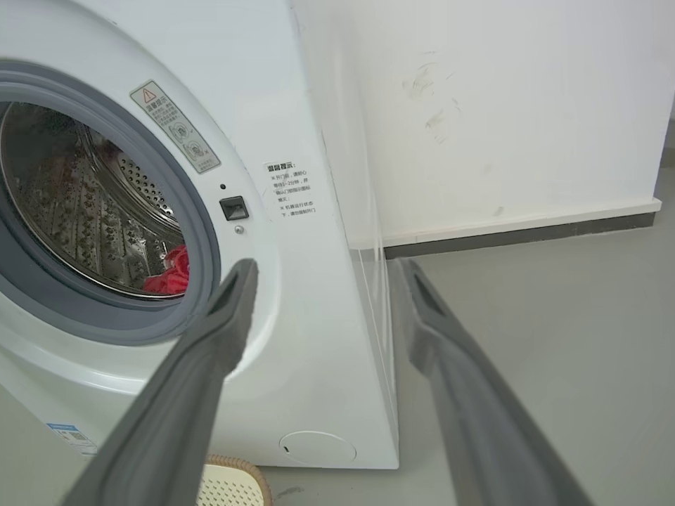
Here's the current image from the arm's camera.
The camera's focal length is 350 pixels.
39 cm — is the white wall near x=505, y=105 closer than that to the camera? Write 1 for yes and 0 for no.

0

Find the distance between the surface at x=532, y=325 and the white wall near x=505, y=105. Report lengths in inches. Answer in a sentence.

The surface at x=532, y=325 and the white wall near x=505, y=105 are 18.9 in apart.

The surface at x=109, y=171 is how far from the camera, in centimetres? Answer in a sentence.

The surface at x=109, y=171 has a depth from the camera of 72.8 cm.

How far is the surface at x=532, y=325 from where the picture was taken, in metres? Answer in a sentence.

From where the picture was taken, the surface at x=532, y=325 is about 0.728 m away.

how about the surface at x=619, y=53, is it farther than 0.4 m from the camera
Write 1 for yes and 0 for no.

1

